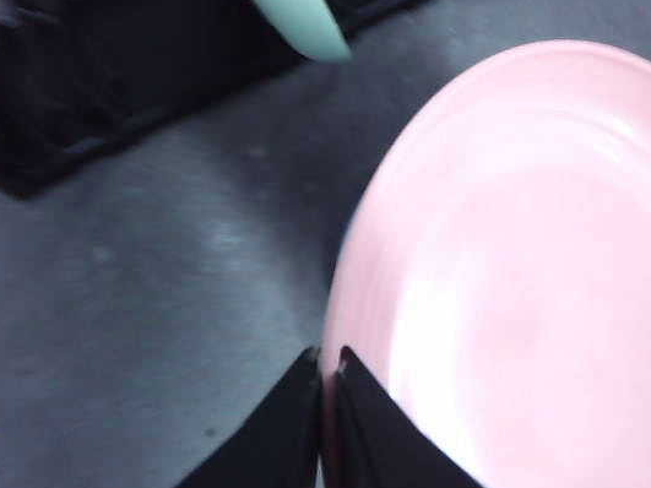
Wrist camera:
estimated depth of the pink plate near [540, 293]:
16.6 cm
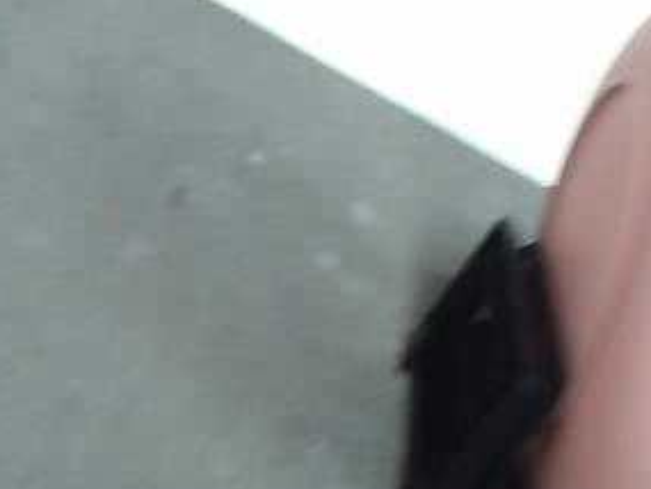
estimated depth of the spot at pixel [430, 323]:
44.1 cm
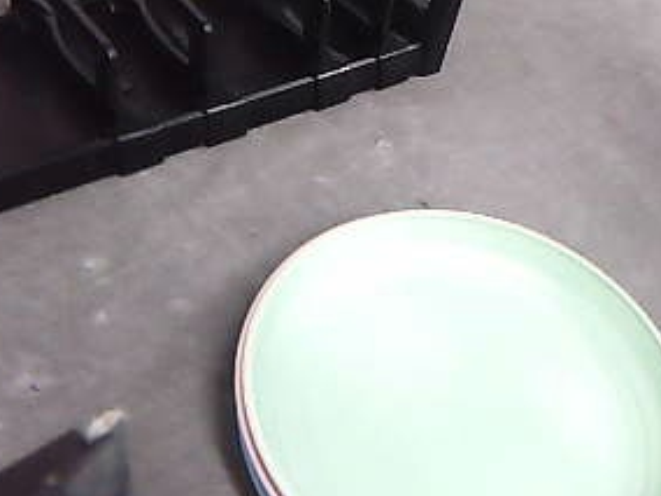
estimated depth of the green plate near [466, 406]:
49.2 cm
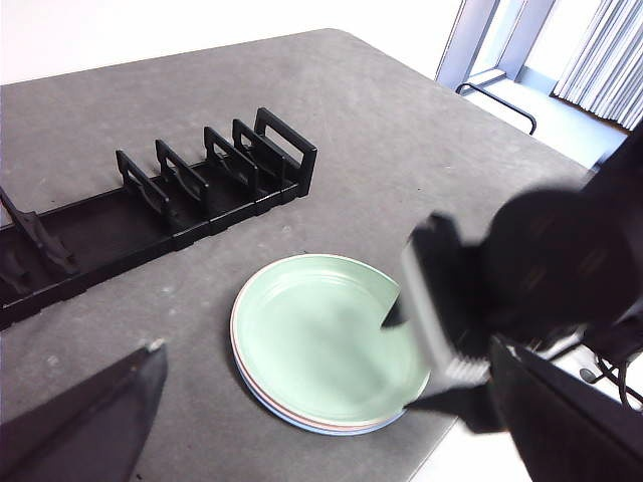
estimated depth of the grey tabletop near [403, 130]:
86.5 cm
